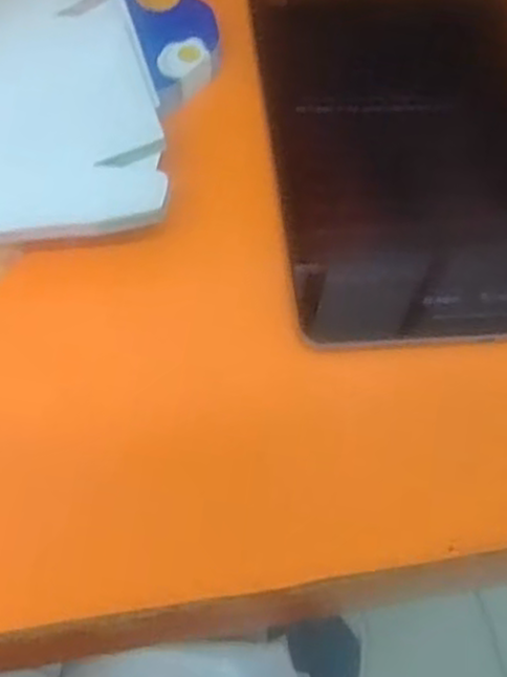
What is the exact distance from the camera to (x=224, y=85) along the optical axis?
1.380 ft

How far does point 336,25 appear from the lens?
0.444 metres

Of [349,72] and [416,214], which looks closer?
[416,214]

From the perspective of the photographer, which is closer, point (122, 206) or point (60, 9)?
point (122, 206)

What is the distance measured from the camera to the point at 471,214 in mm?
375

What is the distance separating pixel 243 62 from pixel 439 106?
0.108 meters

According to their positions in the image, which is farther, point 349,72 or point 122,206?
point 349,72

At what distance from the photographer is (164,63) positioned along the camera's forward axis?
407 mm

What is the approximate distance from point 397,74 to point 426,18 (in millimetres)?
51

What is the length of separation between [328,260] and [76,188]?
119 millimetres

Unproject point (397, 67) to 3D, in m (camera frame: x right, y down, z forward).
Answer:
(0.078, -0.148, 0.428)

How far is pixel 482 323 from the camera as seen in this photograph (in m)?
0.359

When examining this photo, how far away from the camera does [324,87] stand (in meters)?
0.421

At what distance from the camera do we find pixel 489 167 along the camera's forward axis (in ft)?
1.280

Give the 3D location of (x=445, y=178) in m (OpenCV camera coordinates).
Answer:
(0.094, -0.079, 0.389)

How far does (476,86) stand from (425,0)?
7.8 centimetres

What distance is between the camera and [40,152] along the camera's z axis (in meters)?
0.369

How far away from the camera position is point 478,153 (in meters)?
0.395

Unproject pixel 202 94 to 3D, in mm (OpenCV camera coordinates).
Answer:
(-27, -129, 415)

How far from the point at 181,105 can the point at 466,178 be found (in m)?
0.149

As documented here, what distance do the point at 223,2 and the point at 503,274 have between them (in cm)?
22.8
